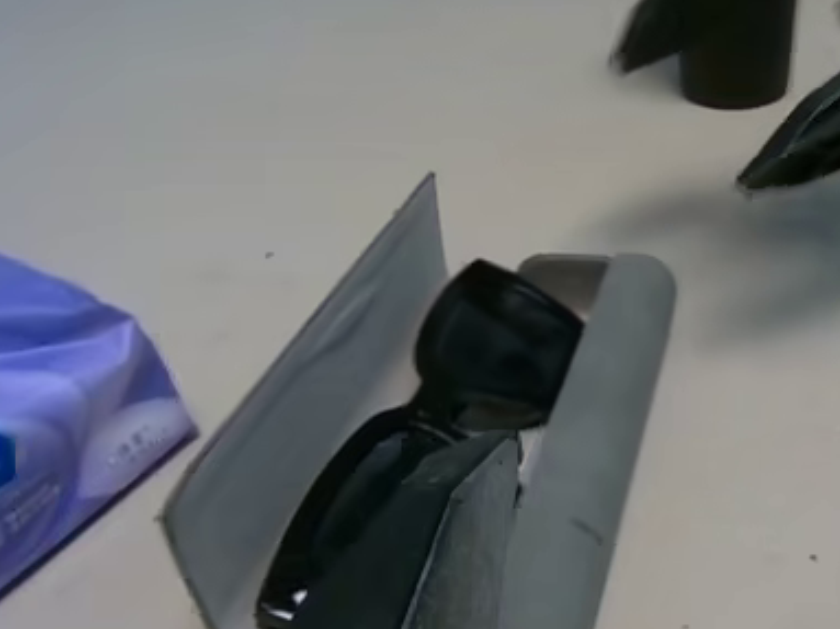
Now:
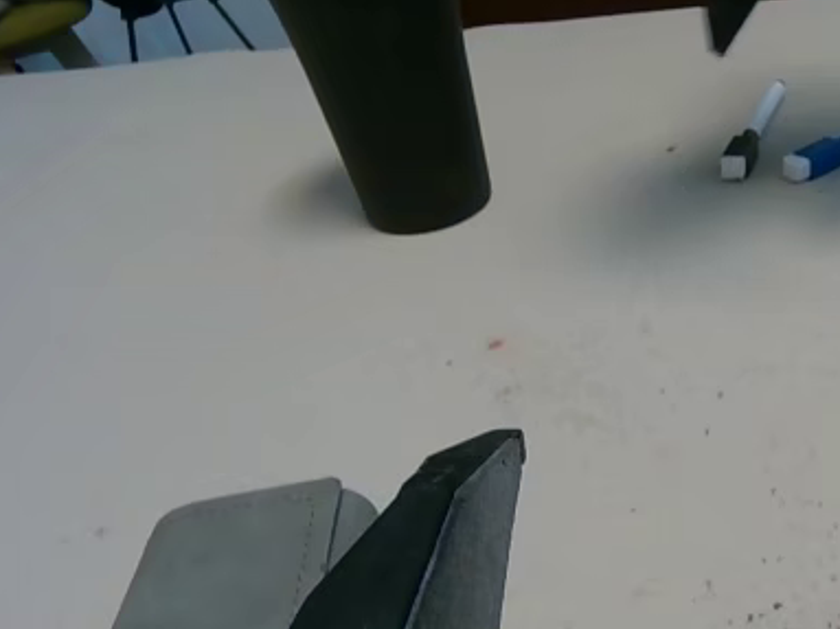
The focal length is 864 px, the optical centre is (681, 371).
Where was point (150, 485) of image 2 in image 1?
[494, 245]
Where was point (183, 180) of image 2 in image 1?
[526, 36]
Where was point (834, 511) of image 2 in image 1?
out of view
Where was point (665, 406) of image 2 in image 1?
out of view
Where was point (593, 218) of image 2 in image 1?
out of view
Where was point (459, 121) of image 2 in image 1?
[782, 17]
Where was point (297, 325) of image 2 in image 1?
[614, 158]
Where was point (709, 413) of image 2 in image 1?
out of view
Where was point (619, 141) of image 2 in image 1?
out of view
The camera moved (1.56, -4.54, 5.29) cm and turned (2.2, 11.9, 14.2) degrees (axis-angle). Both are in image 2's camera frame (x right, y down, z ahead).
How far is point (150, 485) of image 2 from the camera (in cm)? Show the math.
Same point in image 1: (494, 245)
Lens distortion: small
Corrected for the turn = (494, 245) rotated by (-2.2, -11.9, -14.2) degrees = (274, 347)
Shift in y = 347 - 485 = -138 px
Pixels from centre = 347 - 371 = -24 px
Depth = (focal length * move down - pixels from centre * move ahead) / shift = (864 * (-4.54) - (-24) * 5.29) / (-138) = (-3922.56 - (-126.96)) / (-138) = -3795.6 / (-138) = 27.5 cm
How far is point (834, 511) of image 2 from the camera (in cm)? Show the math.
Same point in image 1: out of view, so can't triangulate
Depth by eye: about 22.9 cm
